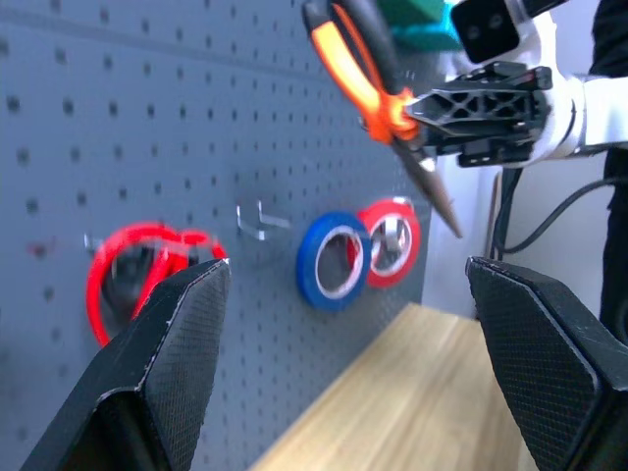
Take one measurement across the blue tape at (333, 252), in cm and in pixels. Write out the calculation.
Real span: about 11.4 cm
Opposite edges: (330, 310), (336, 212)
Span in the image = sqrt((336 - 330)^2 + (310 - 212)^2) = 98 px
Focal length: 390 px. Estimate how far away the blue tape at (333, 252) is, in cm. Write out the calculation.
Distance from the camera = focal length * real span / span in the image = 390 * 11.4 / 98 = 45.4 cm
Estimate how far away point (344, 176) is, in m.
0.455
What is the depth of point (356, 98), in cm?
20.6
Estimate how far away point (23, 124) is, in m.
0.198
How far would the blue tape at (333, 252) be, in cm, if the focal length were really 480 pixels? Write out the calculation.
Distance from the camera = focal length * real span / span in the image = 480 * 11.4 / 98 = 55.8 cm
